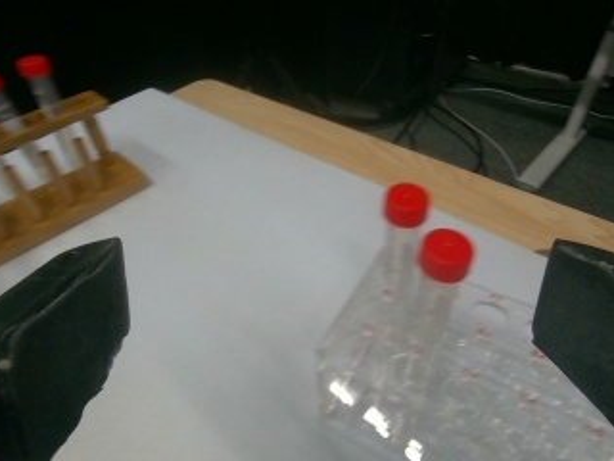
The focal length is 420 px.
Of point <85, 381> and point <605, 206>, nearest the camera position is point <85, 381>.
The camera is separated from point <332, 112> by 1.61 m.
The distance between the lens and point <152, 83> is 1.27 m.
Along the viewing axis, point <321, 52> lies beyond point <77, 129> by 0.96 m.
